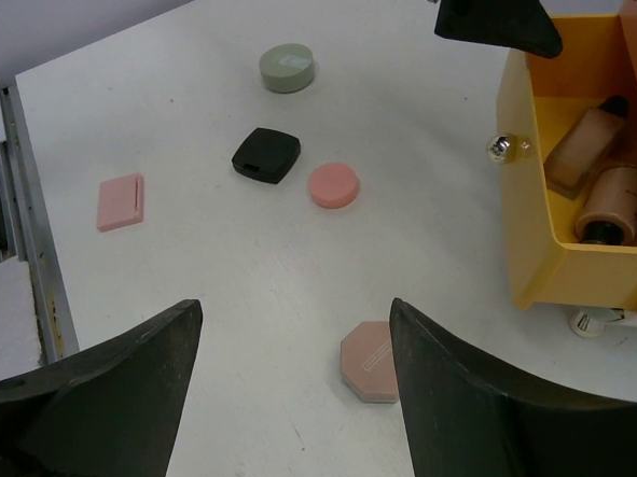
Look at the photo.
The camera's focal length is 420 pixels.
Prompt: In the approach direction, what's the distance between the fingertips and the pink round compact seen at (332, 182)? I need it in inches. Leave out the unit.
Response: 11.3

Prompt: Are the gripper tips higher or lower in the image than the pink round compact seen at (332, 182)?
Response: lower

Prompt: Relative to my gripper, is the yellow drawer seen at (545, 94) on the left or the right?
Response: right

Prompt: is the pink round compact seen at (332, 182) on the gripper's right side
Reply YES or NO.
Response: YES

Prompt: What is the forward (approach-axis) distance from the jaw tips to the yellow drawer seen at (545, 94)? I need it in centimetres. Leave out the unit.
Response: 26.7

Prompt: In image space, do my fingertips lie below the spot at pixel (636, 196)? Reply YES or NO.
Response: YES

